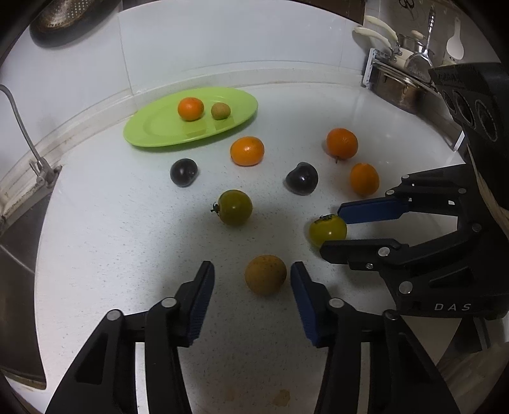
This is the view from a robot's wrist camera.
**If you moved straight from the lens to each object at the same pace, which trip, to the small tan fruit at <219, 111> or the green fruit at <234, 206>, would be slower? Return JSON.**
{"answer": "the small tan fruit"}

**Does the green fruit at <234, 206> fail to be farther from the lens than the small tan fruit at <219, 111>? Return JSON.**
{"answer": "yes"}

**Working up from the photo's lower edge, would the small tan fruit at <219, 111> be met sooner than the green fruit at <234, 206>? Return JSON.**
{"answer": "no"}

